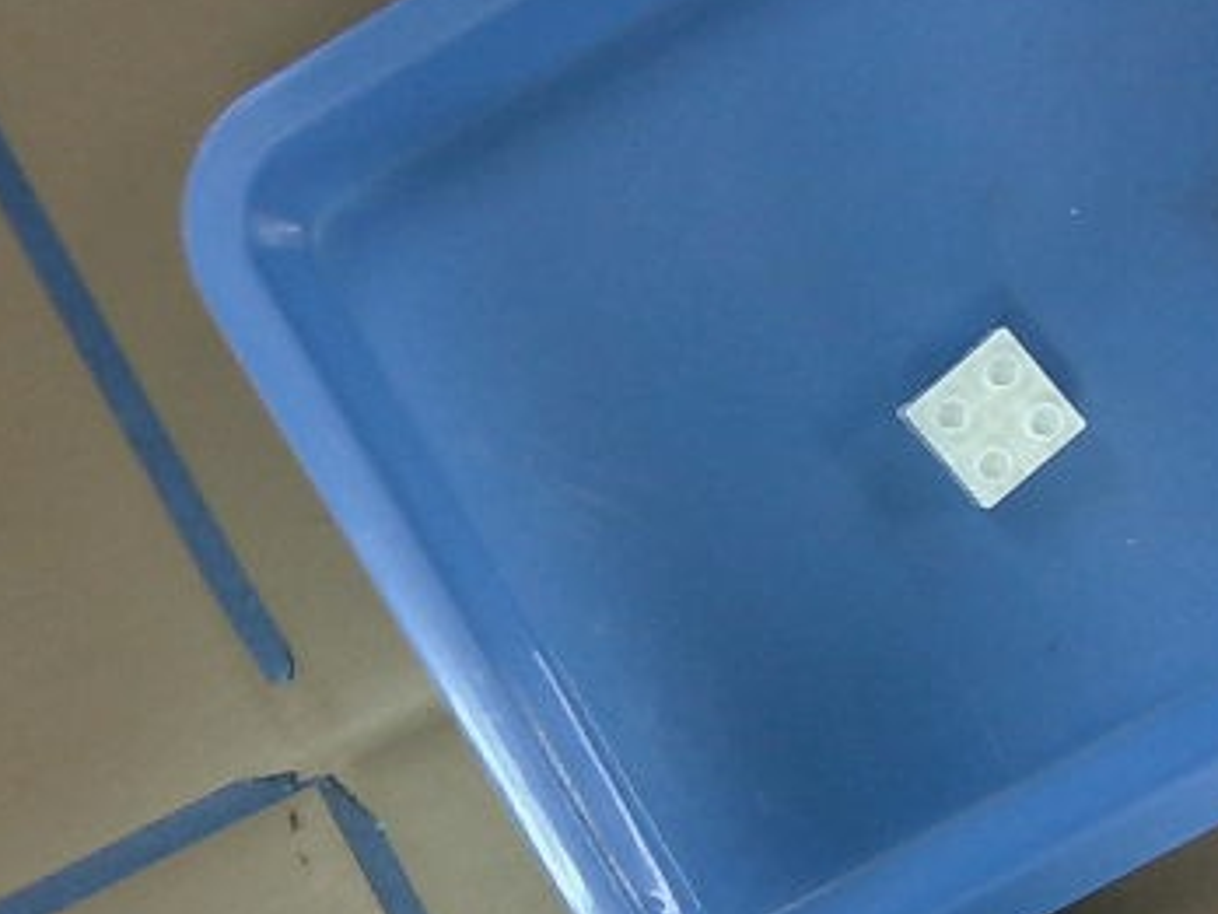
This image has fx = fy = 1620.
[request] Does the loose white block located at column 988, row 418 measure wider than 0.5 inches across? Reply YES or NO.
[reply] YES
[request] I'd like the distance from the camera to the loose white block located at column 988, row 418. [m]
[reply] 0.395 metres
